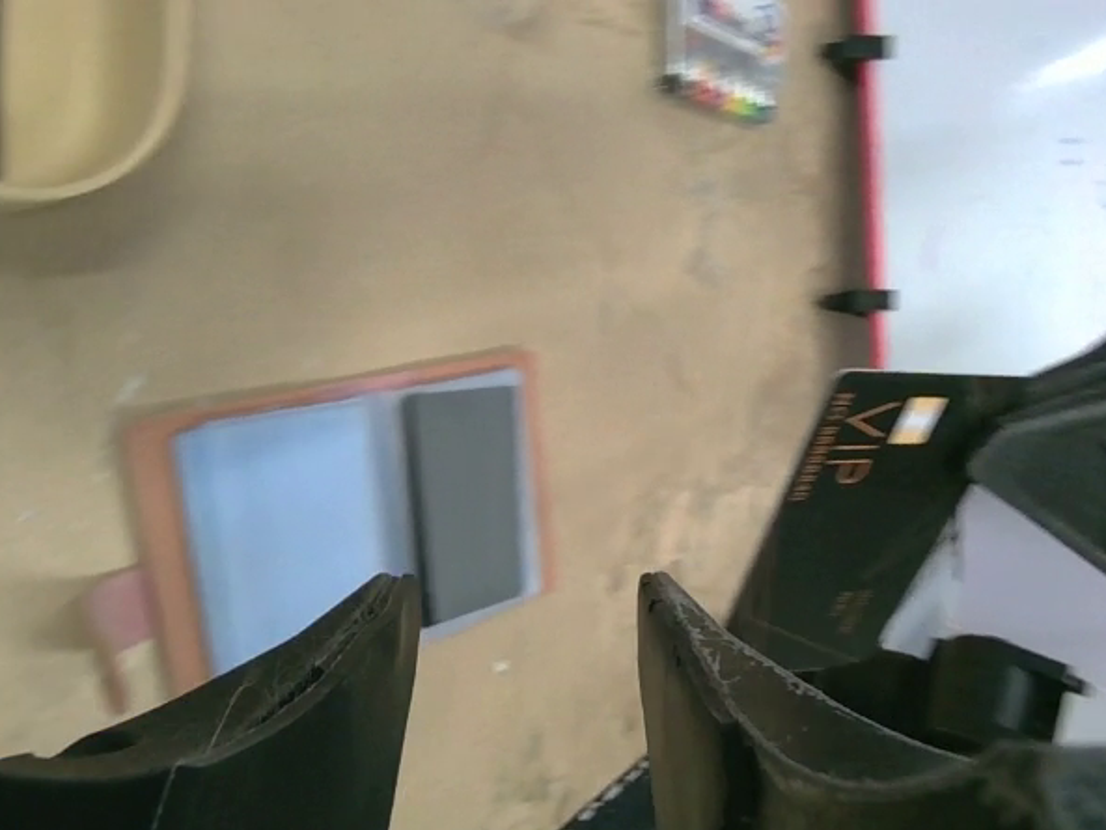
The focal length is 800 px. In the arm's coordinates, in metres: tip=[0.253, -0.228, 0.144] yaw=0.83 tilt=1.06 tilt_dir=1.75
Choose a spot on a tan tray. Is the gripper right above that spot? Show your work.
Tan tray: pixel (92, 55)
Going straight down, the gripper lands at: (215, 517)
Error right in the image ≈ -0.030 m
Error up in the image ≈ 0.123 m
Image right, in the arm's axes = (cos(yaw), sin(yaw)) = (cos(0.83), sin(0.83)) = (0.675, 0.738)
Image up, in the arm's axes = (-sin(yaw), cos(yaw)) = (-0.738, 0.675)
Move = error right · image right + error up · image up = -0.030 · (0.675, 0.738) + 0.123 · (-0.738, 0.675) = (-0.111, 0.061) m
New position = tip + move = (0.253, -0.228) + (-0.111, 0.061) = (0.142, -0.167) m
Length of the move = √((-0.111)² + 0.061²) = 0.127 m
Lined up (within 0.02 m)? 0.127 ≥ 0.02, so no
